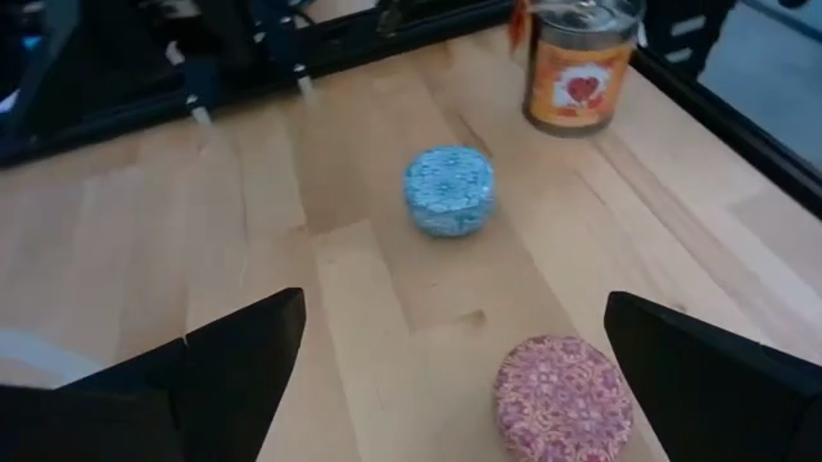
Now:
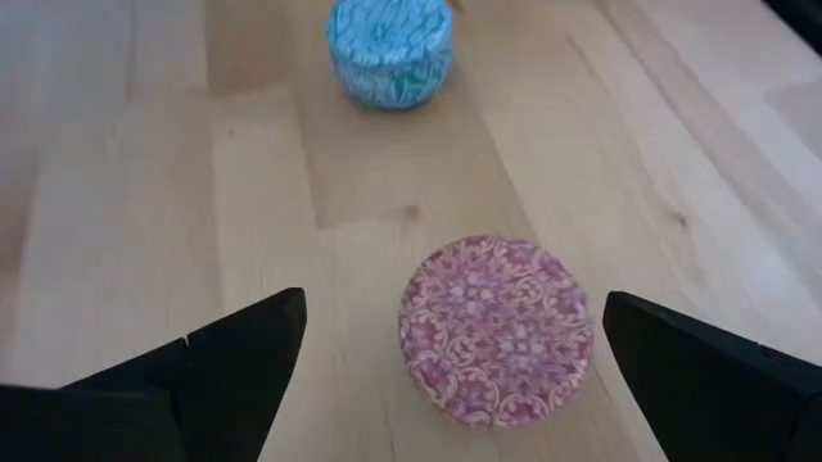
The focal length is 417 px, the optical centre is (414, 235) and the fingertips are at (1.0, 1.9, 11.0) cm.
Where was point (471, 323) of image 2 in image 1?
[546, 399]
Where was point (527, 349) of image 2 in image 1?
[587, 415]
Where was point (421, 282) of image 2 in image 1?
[508, 373]
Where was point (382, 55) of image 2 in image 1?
[449, 205]
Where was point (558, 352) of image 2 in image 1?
[609, 416]
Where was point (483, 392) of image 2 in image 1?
[563, 448]
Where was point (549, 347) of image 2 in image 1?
[602, 412]
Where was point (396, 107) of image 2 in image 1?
[455, 235]
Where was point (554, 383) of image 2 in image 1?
[610, 438]
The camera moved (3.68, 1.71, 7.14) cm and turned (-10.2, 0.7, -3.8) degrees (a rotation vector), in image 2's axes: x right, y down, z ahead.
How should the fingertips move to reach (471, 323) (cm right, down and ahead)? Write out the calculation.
Same point in image 1: (546, 399)
Lens distortion: small
Without the rotation = (546, 399) rotated by (10.2, -0.7, 3.8) degrees = (525, 325)
Shift in x = 525 - 471 = 54 px
Pixels from centre = 525 - 414 = 111 px
Depth = (focal length * move right - pixels from centre * move ahead) / shift = (417 * 3.68 - 111 * 7.14) / 54 = (1534.56 - 792.54) / 54 = 742.02 / 54 = 13.7 cm
Right of the camera = (x - centre x) * depth / focal length = (471 - 414) * 13.7 / 417 = 1.9 cm
Down from the camera = (y - centre y) * depth / focal length = (323 - 235) * 13.7 / 417 = 2.9 cm
From the fingertips = (right, down, depth) - fingertips = (1.9, 2.9, 13.7) - (1.0, 1.9, 11.0) = (0.9, 1.0, 2.7) cm
If I closed now, would that point be between the fingertips? no
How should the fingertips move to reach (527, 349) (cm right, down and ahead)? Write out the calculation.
Same point in image 1: (587, 415)
Lens distortion: small
Without the rotation = (587, 415) rotated by (10.2, -0.7, 3.8) degrees = (562, 342)
Shift in x = 562 - 527 = 35 px
Pixels from centre = 562 - 414 = 148 px
Depth = (focal length * move right - pixels from centre * move ahead) / shift = (417 * 3.68 - 148 * 7.14) / 35 = (1534.56 - 1056.72) / 35 = 477.84 / 35 = 13.7 cm
Right of the camera = (x - centre x) * depth / focal length = (527 - 414) * 13.7 / 417 = 3.7 cm
Down from the camera = (y - centre y) * depth / focal length = (349 - 235) * 13.7 / 417 = 3.7 cm
From the fingertips = (right, down, depth) - fingertips = (3.7, 3.7, 13.7) - (1.0, 1.9, 11.0) = (2.7, 1.8, 2.7) cm
If I closed now, would that point be between the fingertips? no
